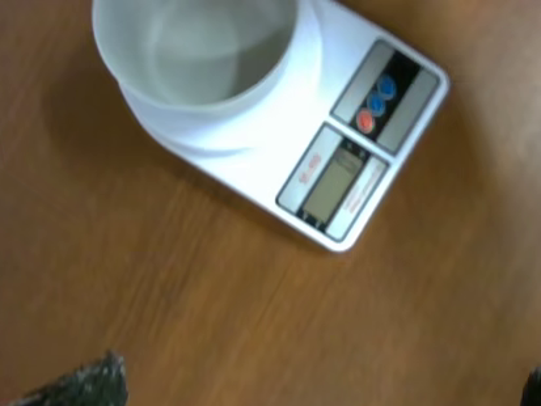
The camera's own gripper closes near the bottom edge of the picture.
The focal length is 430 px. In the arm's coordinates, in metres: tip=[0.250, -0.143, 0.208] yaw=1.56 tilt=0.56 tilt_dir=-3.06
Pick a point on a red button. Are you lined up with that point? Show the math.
Red button: at (363, 118)
Where the gripper would land: (346, 312)
Offset right in the image: about 0.013 m
Offset up in the image: about 0.138 m
Image right, in the arm's axes = (cos(yaw), sin(yaw)) = (cos(1.56), sin(1.56)) = (0.011, 1.000)
Image up, in the arm's axes = (-sin(yaw), cos(yaw)) = (-1.000, 0.011)
Move = offset right * image right + offset up * image up = 0.013 * (0.011, 1.000) + 0.138 * (-1.000, 0.011) = (-0.138, 0.015) m
Target = tip + move = (0.250, -0.143) + (-0.138, 0.015) = (0.112, -0.128) m
Length of the move = sqrt((-0.138)^2 + 0.015^2) = 0.139 m
Lined up (within 0.02 m)? 0.139 >= 0.02, so no
